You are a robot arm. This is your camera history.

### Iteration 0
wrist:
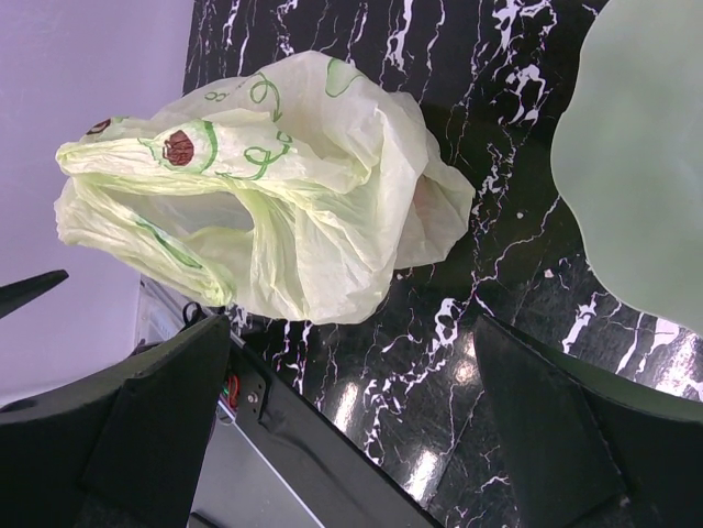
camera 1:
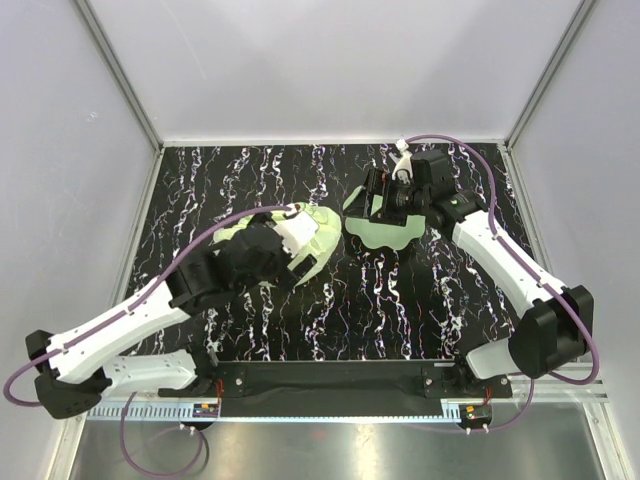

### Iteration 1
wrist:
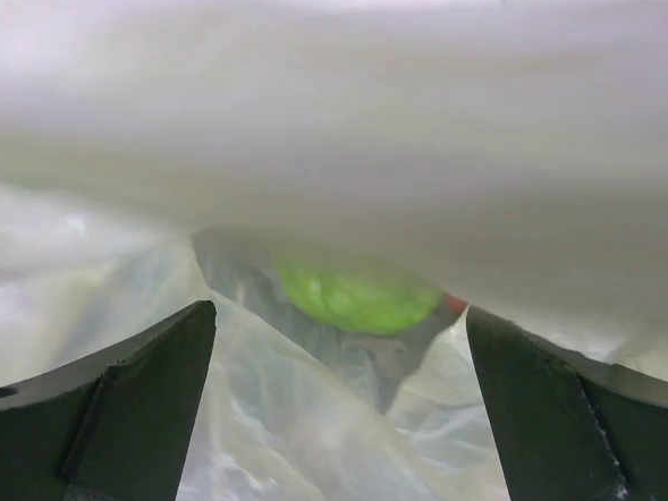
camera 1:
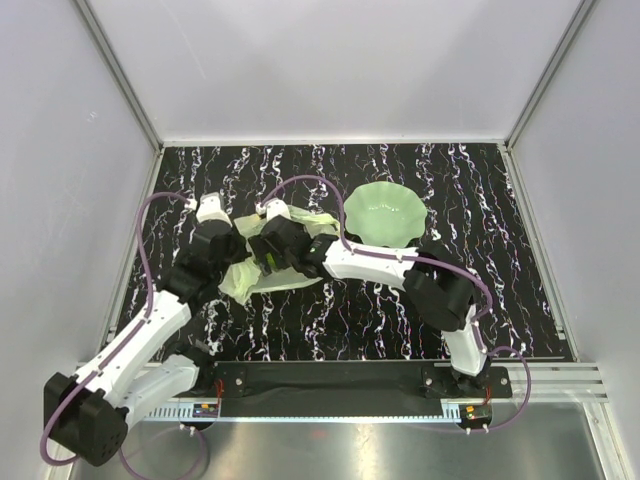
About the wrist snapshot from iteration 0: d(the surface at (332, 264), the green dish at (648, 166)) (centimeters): 20
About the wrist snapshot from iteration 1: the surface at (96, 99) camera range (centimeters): 23
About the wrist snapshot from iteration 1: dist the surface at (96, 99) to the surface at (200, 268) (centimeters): 10
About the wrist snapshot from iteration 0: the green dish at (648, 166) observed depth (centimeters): 25
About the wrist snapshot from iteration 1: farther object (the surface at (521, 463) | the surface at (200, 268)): surface at (200, 268)
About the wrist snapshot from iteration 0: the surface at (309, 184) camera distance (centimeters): 22
